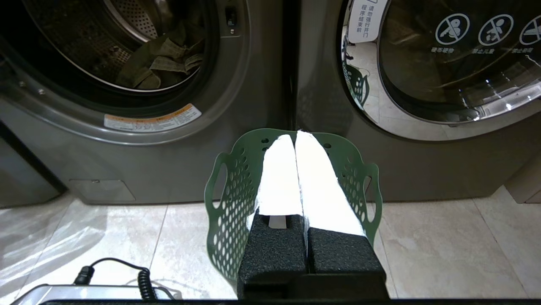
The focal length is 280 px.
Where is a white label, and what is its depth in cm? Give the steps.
Pixel: (162, 123)
Edges: (105, 126), (201, 114)
Size in pixels = sqrt((201 - 105)**2 + (126 - 114)**2) = 97 px
True size ~ 23.9 cm
Depth = focal length * true size / size in pixels = 280 * 23.9 / 97 = 69.0 cm
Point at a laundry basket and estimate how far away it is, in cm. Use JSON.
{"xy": [228, 212], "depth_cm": 61.8}
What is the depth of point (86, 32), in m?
0.81
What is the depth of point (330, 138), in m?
0.66
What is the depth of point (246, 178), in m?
0.73
